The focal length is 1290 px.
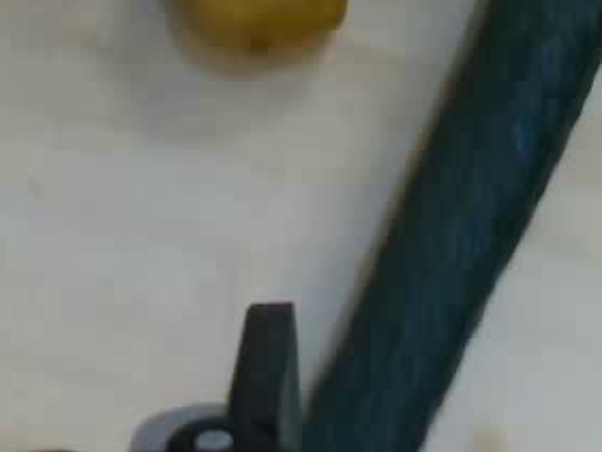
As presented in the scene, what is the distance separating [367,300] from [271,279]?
39mm

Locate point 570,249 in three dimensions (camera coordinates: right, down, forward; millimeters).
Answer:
(84, 7, 405)

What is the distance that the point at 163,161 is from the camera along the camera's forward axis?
1.337 ft

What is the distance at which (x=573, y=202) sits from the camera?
0.407 m

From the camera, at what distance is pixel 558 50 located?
14.69 inches

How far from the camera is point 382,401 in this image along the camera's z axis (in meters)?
0.366

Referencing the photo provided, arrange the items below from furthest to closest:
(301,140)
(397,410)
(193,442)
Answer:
(301,140), (397,410), (193,442)

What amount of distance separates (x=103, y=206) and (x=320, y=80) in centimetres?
7.9

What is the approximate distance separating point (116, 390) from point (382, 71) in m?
0.129

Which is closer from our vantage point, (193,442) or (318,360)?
(193,442)

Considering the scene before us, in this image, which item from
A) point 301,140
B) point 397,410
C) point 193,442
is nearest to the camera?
point 193,442

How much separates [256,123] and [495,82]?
8.0 cm

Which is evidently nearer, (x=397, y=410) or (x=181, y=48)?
(x=397, y=410)

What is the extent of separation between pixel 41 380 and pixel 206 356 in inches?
1.94

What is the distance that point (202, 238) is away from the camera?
1.326 ft

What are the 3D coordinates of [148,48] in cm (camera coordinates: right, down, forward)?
(-4.9, -5.7, 41.3)

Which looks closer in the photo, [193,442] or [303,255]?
[193,442]

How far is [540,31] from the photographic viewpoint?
37.5 centimetres

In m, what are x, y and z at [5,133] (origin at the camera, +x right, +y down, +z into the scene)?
(-0.092, -0.029, 0.408)

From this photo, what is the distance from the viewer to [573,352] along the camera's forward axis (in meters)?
0.400

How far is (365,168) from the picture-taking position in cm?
40.8

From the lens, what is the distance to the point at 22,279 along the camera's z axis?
0.401 m

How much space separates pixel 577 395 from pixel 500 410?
0.079ft
